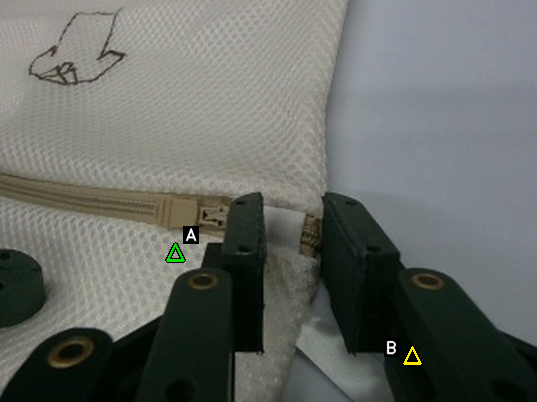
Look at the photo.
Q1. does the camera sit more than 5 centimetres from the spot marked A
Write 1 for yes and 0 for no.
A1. 1

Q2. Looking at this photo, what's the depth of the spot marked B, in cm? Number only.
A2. 6.4

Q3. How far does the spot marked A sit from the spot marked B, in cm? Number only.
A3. 7.3

